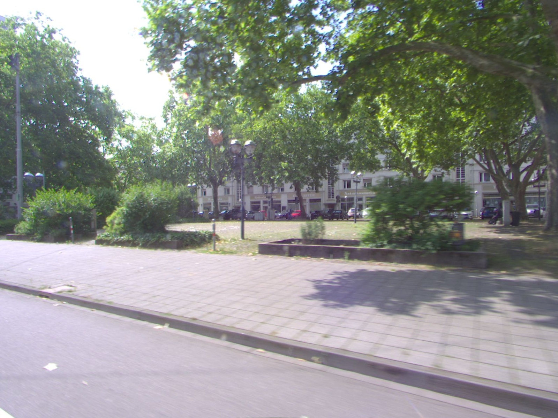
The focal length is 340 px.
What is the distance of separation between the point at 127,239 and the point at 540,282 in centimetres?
1258

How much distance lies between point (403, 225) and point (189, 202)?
30045mm

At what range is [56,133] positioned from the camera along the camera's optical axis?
34.5 meters

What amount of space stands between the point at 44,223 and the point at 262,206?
5708 centimetres

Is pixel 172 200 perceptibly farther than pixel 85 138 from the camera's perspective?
No

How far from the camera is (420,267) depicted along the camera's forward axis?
24.9 ft

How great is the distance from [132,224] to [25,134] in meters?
23.2

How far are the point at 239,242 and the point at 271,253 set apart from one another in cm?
330

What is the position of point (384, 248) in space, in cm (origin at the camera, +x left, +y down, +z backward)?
(-256, 93, -834)

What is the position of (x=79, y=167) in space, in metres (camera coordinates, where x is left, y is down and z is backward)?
(22.56, -4.58, -38.53)

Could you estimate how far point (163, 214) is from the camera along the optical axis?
13272 millimetres

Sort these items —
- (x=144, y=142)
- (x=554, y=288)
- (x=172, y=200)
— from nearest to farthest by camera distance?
(x=554, y=288)
(x=172, y=200)
(x=144, y=142)

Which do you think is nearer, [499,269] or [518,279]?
[518,279]

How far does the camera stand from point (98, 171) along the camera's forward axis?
130 feet

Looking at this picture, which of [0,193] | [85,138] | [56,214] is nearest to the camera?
[56,214]

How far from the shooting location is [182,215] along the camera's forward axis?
121ft

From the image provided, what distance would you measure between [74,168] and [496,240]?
40.3 m

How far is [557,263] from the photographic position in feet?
24.0

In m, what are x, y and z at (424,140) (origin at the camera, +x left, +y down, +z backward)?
(-9.65, -4.40, -22.98)

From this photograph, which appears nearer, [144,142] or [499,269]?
[499,269]

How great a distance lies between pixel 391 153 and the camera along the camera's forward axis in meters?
48.4

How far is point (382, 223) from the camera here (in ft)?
28.8

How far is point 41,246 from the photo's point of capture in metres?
14.1
